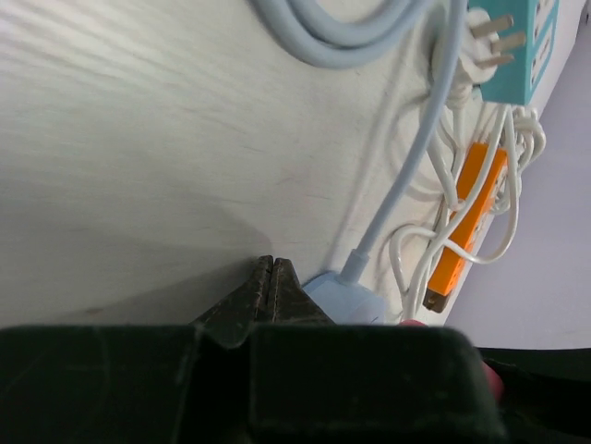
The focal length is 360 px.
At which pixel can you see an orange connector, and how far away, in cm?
[471,213], 35.0 cm

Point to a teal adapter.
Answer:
[517, 51]

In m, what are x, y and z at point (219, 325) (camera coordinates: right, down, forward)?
(-0.015, 0.022, 0.079)

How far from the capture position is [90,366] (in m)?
0.03

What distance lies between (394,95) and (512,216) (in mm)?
232

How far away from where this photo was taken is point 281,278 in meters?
0.11

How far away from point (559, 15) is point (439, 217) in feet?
0.99

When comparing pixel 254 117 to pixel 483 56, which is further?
pixel 483 56

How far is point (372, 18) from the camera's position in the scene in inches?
5.66

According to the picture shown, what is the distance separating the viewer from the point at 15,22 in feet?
0.21

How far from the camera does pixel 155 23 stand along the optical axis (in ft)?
0.27

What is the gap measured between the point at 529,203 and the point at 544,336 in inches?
10.12

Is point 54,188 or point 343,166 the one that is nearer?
point 54,188

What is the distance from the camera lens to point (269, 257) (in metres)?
0.14

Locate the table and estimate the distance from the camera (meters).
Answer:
(139,139), 0.090 meters

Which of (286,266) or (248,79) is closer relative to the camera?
(248,79)

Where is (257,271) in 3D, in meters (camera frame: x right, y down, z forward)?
(-0.011, 0.016, 0.123)

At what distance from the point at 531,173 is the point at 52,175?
832mm

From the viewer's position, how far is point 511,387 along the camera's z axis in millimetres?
164

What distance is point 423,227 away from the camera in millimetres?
325
